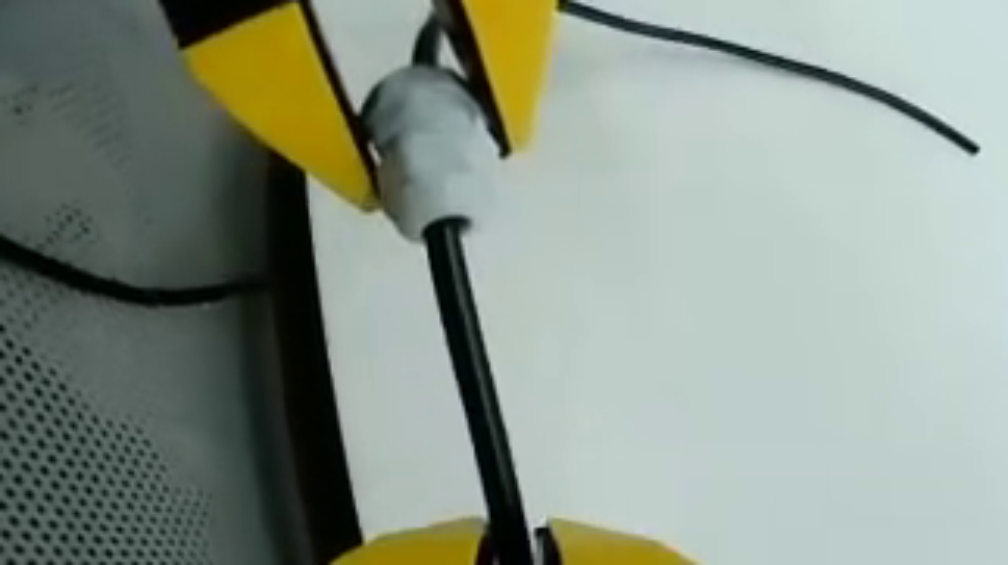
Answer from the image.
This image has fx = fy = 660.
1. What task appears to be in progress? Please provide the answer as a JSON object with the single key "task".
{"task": "handling a black cable that passes through a grey fitting"}
2. The gland at x=413, y=145 width (millimeters)?
Approx. 21 millimeters.
3. Looking at this photo, what's the depth of the gland at x=413, y=145 (millimeters)?
Approx. 109 millimeters.
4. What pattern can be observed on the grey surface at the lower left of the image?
It bears a regular pattern of small dark holes or dots.
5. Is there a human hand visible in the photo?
No, there is not.
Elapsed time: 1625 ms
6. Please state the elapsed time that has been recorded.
1625 ms
